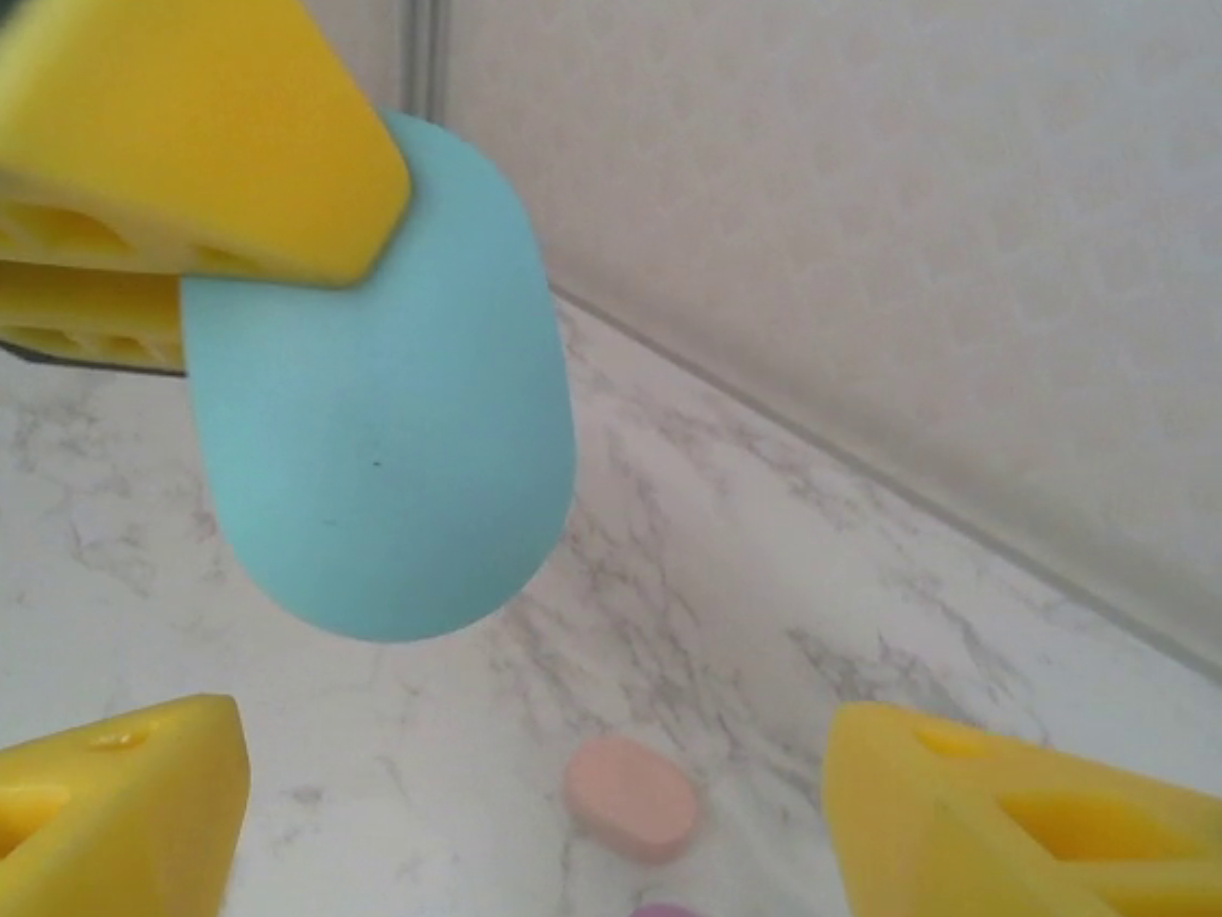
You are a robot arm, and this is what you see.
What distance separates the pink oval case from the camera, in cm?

37.0

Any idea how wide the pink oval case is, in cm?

6.0

